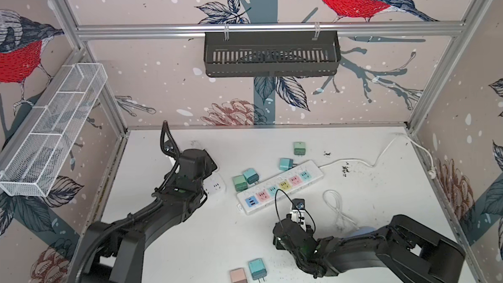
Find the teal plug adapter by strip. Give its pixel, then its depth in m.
(285, 164), 1.090 m
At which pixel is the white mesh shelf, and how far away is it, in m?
(32, 166), 0.718 m
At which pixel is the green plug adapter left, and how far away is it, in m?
(240, 184), 1.044 m
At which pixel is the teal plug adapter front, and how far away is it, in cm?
(258, 270), 84.5 cm
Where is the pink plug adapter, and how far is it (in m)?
(238, 276), 0.845 m
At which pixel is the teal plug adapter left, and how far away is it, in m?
(251, 177), 1.053 m
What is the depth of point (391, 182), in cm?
106.0
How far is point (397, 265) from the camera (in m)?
0.479
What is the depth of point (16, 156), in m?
0.683
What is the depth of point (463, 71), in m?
0.979
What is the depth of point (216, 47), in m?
0.957
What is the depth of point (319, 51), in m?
0.960
